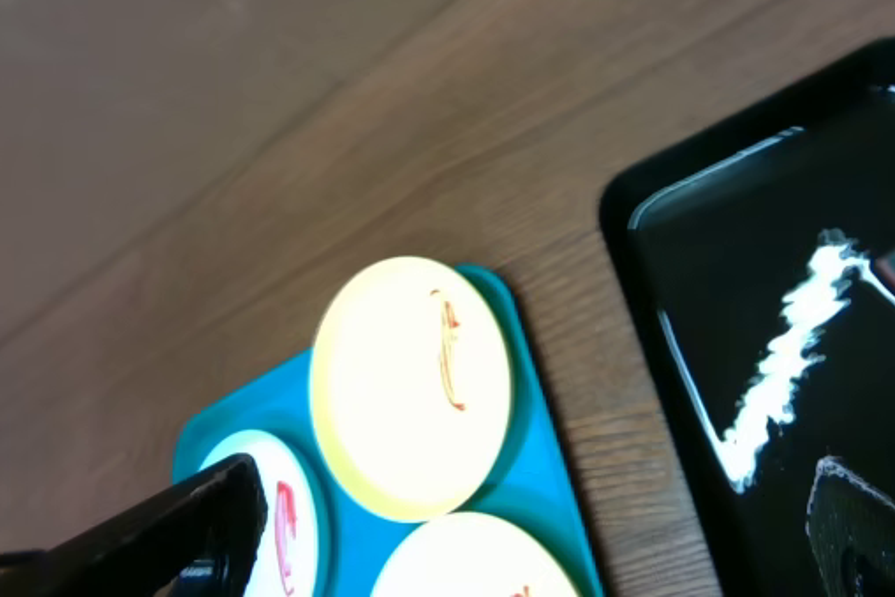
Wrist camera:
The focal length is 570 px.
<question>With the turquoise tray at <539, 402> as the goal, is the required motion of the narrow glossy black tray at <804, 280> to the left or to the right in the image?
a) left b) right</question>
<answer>a) left</answer>
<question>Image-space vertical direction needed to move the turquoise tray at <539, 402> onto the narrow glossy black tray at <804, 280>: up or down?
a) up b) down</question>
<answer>a) up</answer>
